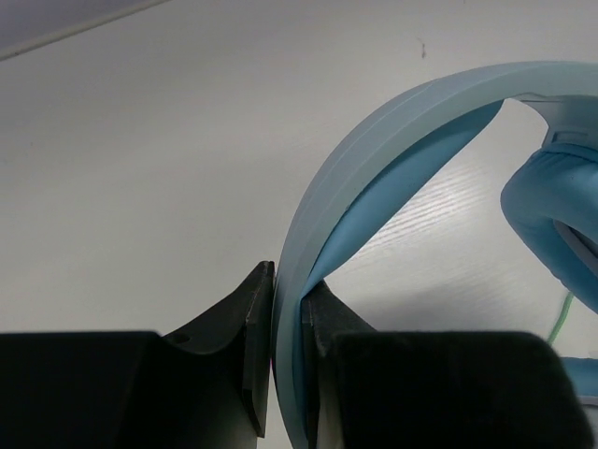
Figure out the depth difference between the padded cup seen at (551, 215) and the closer headband seen at (374, 150)
About 4.3 cm
For this image, determine the depth of pixel (16, 288).
About 33.4 cm
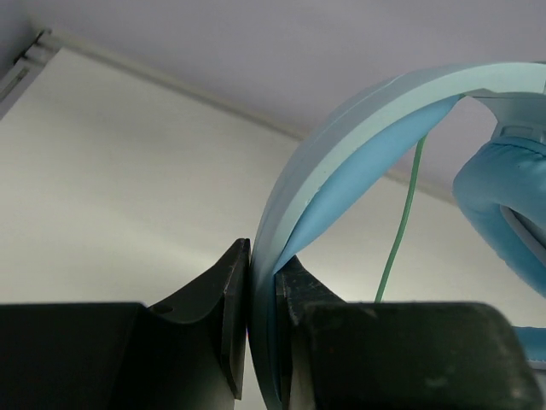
For this image, determine the depth of the headband seen at (358, 129).
About 10.2 cm
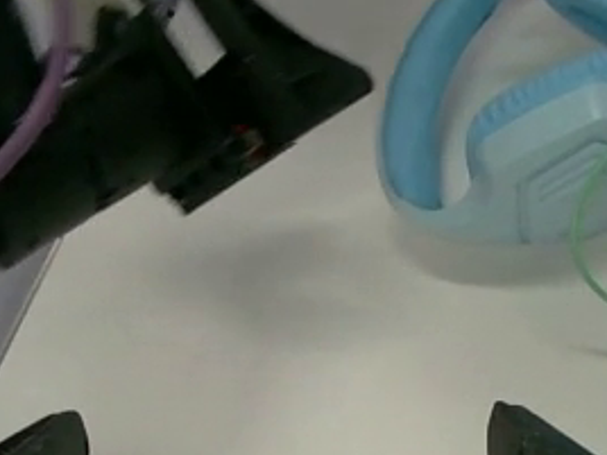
For this image, determine the depth of pixel (3, 370).
About 76.1 cm
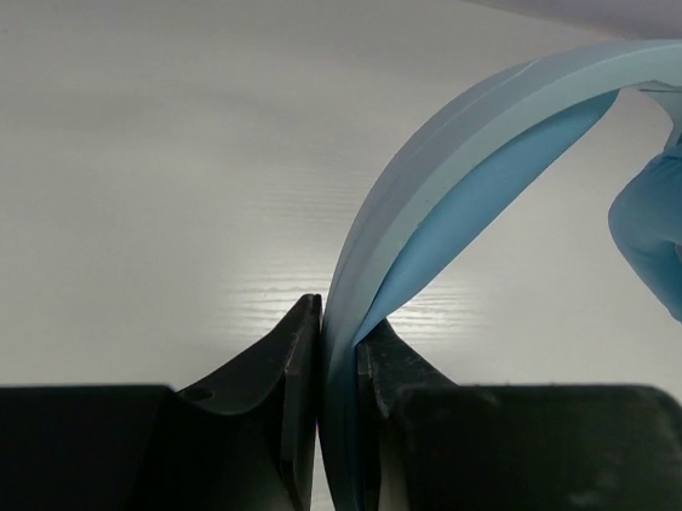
For this image, determine the depth of the curved light blue headband seen at (451, 162).
About 10.2 cm
